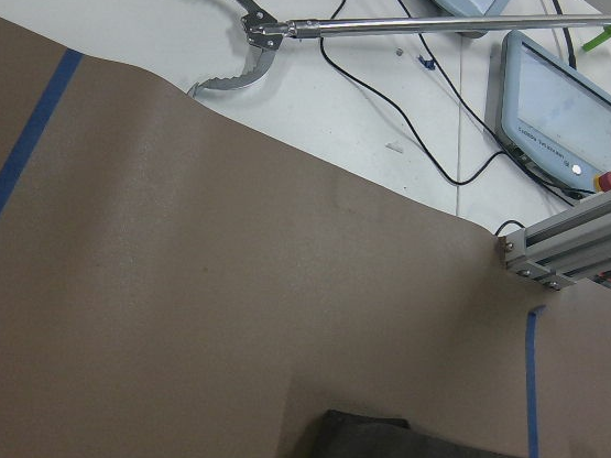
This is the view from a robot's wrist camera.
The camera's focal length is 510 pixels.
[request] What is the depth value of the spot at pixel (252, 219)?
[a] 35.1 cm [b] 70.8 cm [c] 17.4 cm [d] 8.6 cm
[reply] a
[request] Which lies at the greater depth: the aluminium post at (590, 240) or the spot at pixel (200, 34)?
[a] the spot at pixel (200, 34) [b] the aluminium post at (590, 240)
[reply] a
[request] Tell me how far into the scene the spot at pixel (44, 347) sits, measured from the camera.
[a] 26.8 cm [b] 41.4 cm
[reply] a
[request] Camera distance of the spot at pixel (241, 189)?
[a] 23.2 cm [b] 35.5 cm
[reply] b
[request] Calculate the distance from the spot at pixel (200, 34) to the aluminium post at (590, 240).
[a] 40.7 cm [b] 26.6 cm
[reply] a
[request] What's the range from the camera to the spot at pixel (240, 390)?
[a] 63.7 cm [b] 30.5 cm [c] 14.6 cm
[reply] b
